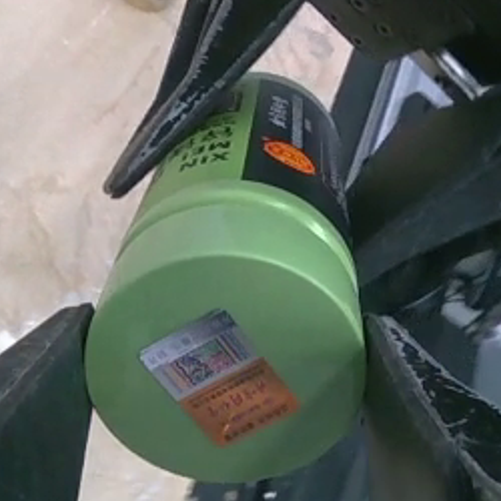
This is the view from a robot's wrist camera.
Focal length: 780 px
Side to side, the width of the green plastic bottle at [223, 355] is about 0.045 m.
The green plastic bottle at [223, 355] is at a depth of 0.132 m.
